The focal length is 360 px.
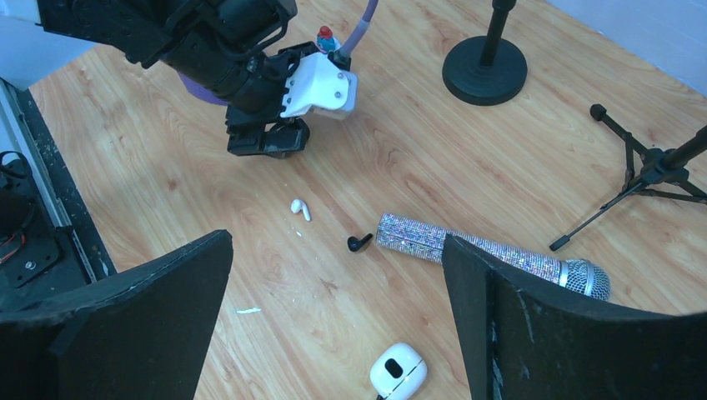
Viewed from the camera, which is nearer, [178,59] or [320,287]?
[178,59]

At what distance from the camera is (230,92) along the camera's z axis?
33.9cm

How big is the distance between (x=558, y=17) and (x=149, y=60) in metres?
0.54

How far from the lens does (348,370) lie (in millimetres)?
374

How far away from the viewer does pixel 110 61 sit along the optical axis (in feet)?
1.97

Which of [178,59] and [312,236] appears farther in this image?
[312,236]

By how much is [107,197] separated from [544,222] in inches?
22.42

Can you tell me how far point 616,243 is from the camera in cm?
38.7

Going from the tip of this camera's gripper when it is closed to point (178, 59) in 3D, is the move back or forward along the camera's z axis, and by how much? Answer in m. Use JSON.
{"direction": "forward", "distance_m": 0.142}

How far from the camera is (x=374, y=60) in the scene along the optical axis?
20.70 inches

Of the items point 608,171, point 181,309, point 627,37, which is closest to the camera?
point 181,309

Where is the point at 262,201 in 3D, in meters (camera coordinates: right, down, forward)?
(-0.113, 0.004, 0.463)

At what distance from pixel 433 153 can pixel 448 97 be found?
9.0cm

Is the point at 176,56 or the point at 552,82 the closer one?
the point at 176,56

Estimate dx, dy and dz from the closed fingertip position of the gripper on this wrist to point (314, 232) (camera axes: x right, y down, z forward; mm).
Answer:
(-37, 24, 287)

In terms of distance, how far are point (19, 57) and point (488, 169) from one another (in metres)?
0.80

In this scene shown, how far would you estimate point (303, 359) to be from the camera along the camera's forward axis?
38.4 cm

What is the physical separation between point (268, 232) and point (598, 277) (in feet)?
1.16

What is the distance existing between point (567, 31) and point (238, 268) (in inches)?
21.66

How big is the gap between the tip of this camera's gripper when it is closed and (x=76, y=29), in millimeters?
245

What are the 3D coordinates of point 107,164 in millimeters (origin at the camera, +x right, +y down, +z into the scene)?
(-354, -49, 519)

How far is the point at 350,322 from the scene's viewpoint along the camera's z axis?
15.44 inches

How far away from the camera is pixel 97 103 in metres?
0.57

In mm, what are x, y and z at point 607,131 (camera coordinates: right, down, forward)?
(317, -82, 436)

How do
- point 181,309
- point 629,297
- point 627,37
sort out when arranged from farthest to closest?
point 627,37 → point 629,297 → point 181,309

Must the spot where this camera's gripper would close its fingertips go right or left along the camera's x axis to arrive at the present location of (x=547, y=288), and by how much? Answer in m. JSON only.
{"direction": "right", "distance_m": 0.054}

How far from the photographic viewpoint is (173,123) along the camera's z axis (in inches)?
20.92
